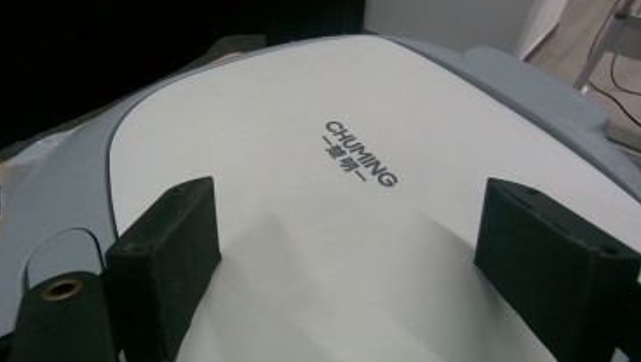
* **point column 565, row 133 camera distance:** 148 mm
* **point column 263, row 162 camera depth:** 137 mm
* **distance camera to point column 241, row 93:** 166 mm
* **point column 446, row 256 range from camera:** 101 mm
